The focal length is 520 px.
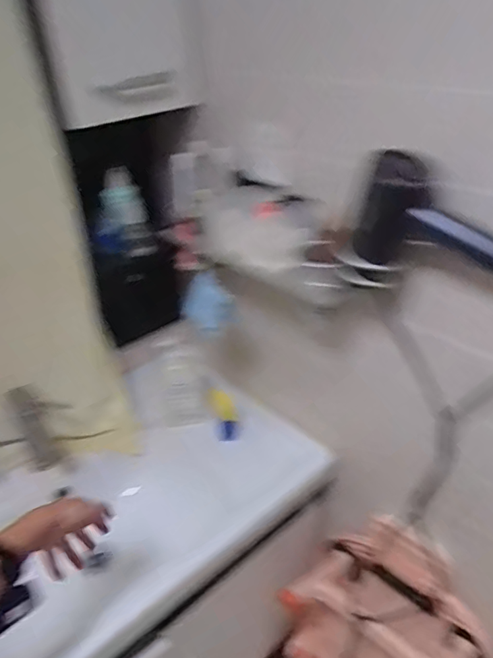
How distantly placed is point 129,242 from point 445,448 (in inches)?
24.27

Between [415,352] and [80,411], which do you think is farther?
[80,411]

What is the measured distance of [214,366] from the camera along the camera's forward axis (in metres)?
1.047

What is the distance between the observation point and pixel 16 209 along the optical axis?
0.407 metres

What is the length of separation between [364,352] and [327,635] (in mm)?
627

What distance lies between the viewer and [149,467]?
3.570 ft

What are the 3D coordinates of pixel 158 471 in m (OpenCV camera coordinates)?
(-0.183, 0.297, 1.088)

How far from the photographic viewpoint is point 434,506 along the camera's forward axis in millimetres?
804

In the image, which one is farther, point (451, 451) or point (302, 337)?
point (302, 337)

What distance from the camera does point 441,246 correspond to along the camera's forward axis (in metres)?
0.584

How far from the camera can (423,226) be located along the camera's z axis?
22.55 inches

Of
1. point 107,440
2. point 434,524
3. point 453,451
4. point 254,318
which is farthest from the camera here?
point 107,440

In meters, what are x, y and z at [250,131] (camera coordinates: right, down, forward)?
(0.006, -0.289, 0.766)

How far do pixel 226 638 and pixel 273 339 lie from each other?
0.563 m

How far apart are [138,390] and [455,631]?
698 millimetres

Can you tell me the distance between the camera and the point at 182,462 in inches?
43.06

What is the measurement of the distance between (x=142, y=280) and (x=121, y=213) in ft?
0.521

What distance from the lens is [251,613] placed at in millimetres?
993

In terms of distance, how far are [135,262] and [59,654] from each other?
2.039ft

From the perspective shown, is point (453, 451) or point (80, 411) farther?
point (80, 411)

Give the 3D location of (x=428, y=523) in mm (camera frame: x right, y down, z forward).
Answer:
(286, 305, 818)

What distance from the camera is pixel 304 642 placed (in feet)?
3.697

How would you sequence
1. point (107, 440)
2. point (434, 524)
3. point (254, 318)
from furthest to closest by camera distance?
point (107, 440)
point (254, 318)
point (434, 524)
